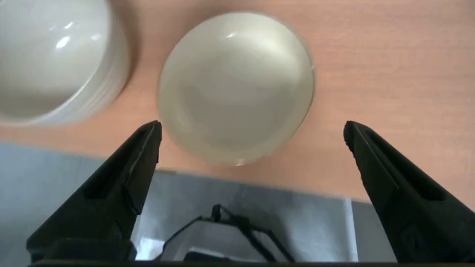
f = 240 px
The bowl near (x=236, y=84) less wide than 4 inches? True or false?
False
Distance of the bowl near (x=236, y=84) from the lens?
About 25.2 centimetres
